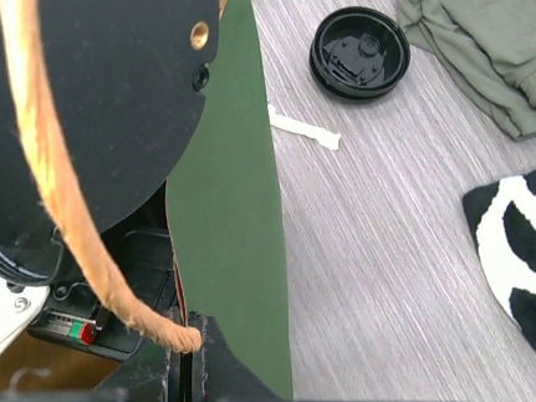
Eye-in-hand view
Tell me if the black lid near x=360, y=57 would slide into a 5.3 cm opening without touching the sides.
no

